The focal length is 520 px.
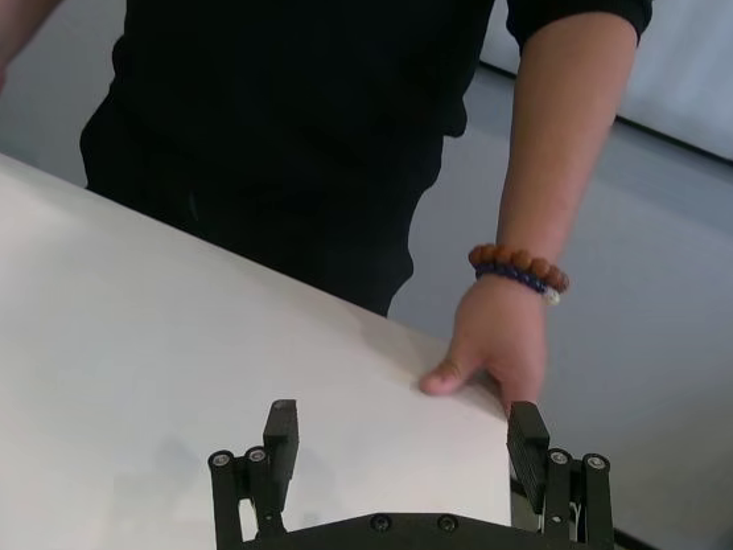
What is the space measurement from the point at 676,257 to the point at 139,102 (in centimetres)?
113.6

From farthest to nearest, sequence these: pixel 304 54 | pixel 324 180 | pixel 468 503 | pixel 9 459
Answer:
pixel 324 180
pixel 304 54
pixel 468 503
pixel 9 459

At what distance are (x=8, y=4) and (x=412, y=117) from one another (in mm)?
386

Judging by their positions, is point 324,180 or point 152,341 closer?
point 152,341

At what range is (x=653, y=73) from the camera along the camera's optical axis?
3.360ft

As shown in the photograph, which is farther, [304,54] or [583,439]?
[583,439]

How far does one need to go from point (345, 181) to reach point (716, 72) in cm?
91.7

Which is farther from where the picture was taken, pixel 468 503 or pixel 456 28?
pixel 456 28

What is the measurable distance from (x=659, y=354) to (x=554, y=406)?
29.5cm

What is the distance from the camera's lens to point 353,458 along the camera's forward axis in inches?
12.04

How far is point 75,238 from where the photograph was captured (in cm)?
40.7

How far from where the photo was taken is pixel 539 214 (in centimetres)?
38.5

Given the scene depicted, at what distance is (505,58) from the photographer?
3.602ft

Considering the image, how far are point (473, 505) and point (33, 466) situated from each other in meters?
0.23

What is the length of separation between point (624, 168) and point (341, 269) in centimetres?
85.8

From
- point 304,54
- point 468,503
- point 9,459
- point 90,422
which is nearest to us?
point 9,459

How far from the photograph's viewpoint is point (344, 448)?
0.31 m

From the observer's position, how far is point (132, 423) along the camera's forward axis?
0.27 metres

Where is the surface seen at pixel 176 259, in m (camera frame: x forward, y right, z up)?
(0.429, -0.157, 0.013)

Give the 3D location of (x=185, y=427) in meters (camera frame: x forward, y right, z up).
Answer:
(0.284, -0.099, -0.083)

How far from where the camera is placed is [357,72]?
1.409ft

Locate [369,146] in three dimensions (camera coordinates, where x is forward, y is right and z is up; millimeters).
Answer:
(467, 2, 115)

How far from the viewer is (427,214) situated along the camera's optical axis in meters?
1.29
